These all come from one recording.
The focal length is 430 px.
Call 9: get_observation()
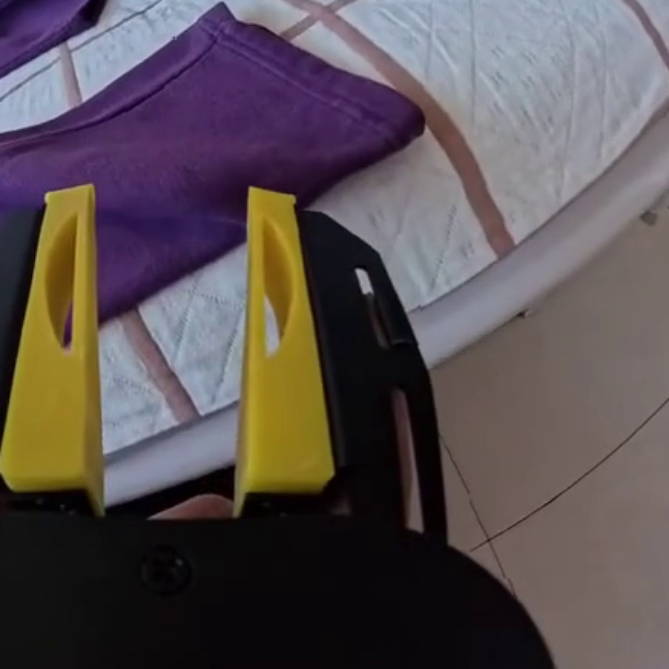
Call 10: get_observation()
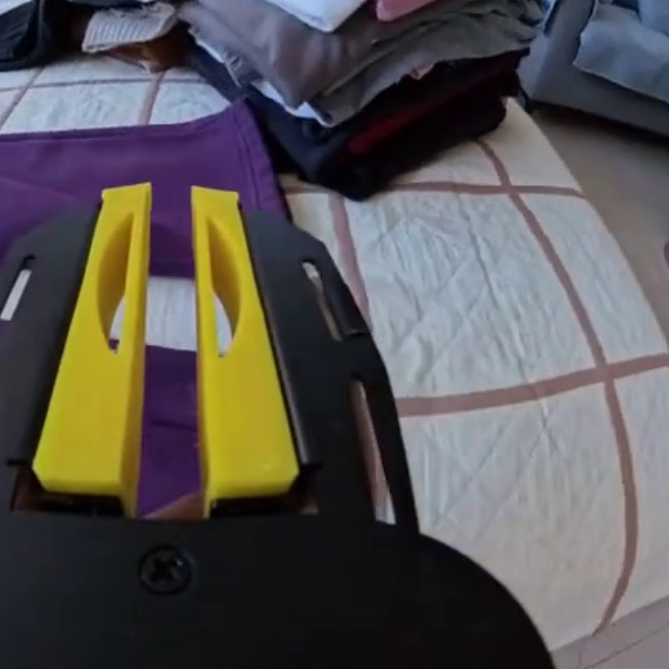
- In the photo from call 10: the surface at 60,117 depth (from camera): 327 mm
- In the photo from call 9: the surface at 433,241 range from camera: 193 mm
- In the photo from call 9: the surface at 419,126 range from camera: 170 mm
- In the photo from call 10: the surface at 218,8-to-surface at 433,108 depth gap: 62 mm
